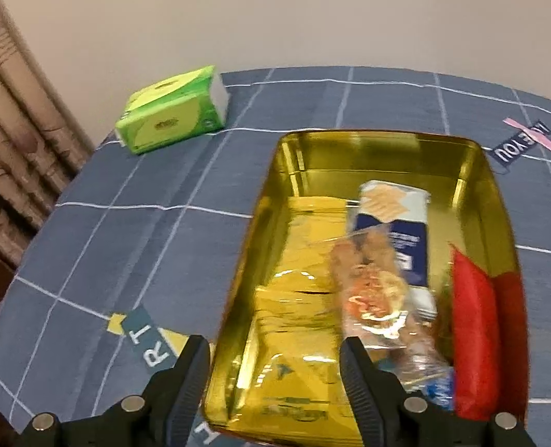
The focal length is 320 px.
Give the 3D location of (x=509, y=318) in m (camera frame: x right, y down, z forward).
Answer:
(0.147, 0.055, 0.153)

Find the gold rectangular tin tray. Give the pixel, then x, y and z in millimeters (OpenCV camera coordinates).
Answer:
[274, 232], at (-1, 7, 249)

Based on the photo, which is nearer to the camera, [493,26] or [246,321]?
[246,321]

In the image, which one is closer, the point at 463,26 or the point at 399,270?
the point at 399,270

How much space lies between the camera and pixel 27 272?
31.8cm

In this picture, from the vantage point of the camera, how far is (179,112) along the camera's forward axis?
360mm

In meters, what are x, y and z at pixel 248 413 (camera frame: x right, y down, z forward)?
(-0.013, 0.094, 0.138)

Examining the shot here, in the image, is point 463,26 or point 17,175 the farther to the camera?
point 17,175

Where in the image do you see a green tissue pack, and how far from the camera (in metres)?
[171, 111], 0.357 metres

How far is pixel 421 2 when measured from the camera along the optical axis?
32.0 centimetres

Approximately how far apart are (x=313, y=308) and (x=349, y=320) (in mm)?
41

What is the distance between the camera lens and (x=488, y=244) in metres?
0.208

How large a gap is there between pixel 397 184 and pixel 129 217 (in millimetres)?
274

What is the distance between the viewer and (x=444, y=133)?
0.999 feet

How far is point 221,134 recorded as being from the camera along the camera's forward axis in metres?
0.377

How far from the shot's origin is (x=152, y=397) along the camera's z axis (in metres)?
0.073

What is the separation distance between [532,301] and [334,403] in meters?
0.174

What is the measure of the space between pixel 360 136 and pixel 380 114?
11.2 cm

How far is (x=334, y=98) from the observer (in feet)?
1.255
